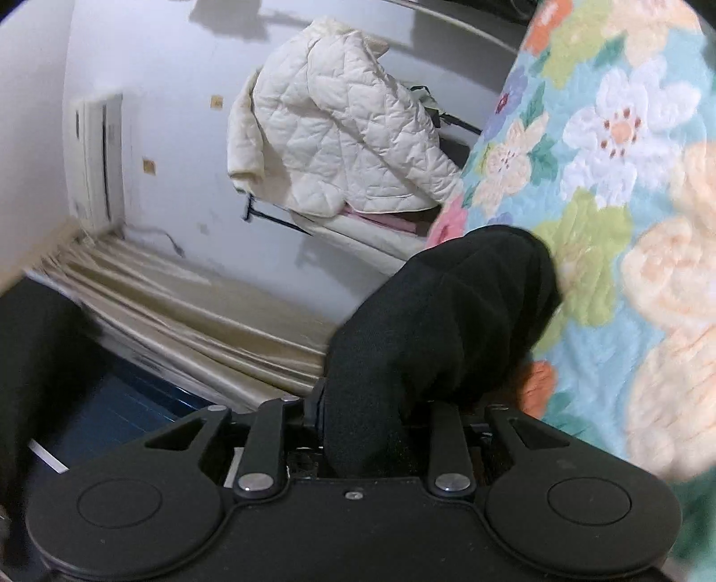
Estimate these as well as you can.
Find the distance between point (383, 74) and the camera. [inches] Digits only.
24.9
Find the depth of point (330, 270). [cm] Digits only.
150.8
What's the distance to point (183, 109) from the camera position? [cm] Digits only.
110.1
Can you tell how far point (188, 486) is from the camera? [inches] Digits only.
2.0
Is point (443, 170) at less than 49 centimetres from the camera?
no
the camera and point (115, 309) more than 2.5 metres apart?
no
